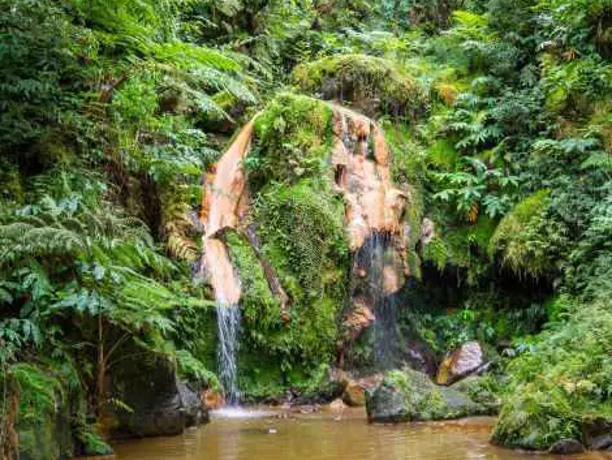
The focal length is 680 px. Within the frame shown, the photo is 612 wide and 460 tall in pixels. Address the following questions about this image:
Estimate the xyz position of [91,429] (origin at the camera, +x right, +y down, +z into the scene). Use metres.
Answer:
(-2.02, 1.88, 6.46)

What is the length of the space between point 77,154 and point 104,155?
574 mm

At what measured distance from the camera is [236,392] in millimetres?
10642

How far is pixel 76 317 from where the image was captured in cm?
694

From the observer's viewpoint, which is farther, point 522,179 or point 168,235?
point 522,179

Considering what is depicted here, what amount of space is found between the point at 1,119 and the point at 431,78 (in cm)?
1083

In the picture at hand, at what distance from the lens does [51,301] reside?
6401 mm

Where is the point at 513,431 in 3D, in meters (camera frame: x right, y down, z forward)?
(1.98, 1.92, 6.42)

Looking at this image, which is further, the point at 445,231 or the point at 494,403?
the point at 445,231

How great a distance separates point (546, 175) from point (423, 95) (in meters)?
3.78

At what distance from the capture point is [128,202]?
10185 mm

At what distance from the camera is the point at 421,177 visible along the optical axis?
14135 mm

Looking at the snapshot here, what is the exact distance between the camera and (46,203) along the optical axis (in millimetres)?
6144

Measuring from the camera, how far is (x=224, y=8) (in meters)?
16.6

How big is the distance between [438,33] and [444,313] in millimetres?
11031

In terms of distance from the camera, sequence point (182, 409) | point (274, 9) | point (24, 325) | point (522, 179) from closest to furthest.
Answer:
1. point (24, 325)
2. point (182, 409)
3. point (522, 179)
4. point (274, 9)

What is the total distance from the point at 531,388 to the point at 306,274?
17.8 feet

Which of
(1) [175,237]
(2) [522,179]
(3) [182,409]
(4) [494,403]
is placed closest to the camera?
(3) [182,409]

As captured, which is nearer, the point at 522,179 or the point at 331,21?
the point at 522,179

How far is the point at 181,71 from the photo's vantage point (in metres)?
8.81

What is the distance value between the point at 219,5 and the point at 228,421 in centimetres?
1101

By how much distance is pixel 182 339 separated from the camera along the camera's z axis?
999cm

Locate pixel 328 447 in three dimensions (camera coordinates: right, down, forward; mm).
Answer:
(217, 2065, 6441)
